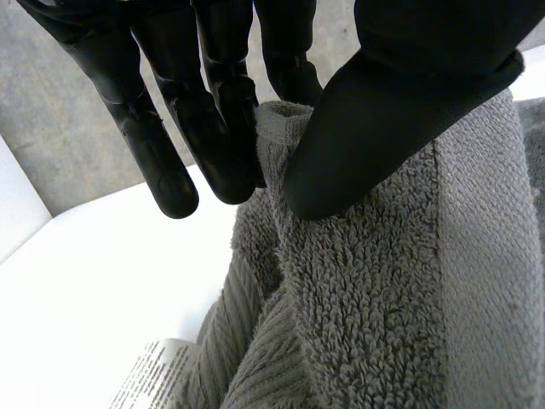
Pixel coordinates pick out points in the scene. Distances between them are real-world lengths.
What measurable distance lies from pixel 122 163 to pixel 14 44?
0.827 ft

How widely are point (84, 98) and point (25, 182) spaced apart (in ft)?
0.617

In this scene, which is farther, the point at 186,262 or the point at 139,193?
the point at 139,193

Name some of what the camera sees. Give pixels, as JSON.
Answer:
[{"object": "care label", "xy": [157, 380]}]

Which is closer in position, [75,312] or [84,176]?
[75,312]

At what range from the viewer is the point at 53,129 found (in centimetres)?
61.3

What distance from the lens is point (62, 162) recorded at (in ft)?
2.083

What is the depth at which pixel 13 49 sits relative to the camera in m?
0.561

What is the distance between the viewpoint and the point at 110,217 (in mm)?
527

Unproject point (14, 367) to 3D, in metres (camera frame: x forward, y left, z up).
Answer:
(0.262, 0.204, -0.127)

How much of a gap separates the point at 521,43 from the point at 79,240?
960mm

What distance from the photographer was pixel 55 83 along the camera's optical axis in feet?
1.934

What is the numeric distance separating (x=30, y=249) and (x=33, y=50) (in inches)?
13.40

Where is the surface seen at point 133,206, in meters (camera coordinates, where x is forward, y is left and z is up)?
(0.541, 0.227, 0.001)

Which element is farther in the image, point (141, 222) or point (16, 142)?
point (16, 142)

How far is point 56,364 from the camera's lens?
0.250 metres

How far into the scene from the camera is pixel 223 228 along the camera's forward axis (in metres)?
0.371

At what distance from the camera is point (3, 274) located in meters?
0.440
